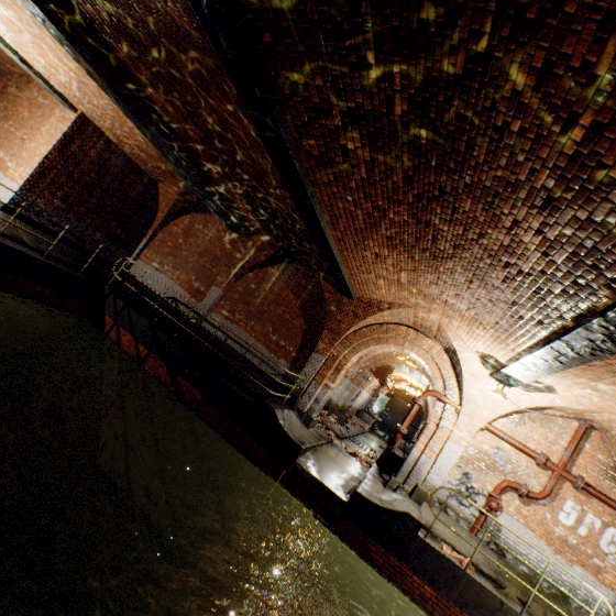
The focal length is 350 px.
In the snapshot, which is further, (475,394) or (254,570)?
(475,394)

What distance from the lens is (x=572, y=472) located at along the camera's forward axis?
9.41 meters

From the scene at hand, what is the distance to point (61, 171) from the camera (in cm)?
1194

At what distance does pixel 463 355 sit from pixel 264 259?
8.02m

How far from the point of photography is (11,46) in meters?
9.71

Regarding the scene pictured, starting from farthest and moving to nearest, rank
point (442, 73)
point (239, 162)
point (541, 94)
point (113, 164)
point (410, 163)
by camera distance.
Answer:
point (113, 164) → point (239, 162) → point (410, 163) → point (442, 73) → point (541, 94)

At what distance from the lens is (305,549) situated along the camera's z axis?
8.75 meters

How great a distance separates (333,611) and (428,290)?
7773 mm

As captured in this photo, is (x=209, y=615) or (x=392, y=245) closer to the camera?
(x=392, y=245)

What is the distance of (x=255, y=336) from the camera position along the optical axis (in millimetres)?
13157

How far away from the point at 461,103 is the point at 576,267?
228cm

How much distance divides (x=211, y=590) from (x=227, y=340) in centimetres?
753

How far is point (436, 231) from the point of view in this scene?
5.58 m

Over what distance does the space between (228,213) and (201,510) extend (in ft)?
29.6

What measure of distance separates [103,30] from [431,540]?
1225 centimetres

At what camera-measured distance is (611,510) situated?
8.95m

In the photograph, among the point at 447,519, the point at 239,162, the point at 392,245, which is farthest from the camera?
the point at 447,519

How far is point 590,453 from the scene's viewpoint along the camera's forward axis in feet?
30.9

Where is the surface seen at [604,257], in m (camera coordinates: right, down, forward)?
(3.04, -0.51, 3.55)

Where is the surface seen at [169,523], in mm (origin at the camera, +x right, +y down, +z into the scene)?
(-3804, 5941, 9648)

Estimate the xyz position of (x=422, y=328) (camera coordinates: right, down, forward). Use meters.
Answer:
(3.69, 0.66, 11.20)

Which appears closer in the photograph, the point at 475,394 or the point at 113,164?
the point at 475,394

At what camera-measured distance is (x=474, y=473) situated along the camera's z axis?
32.8ft
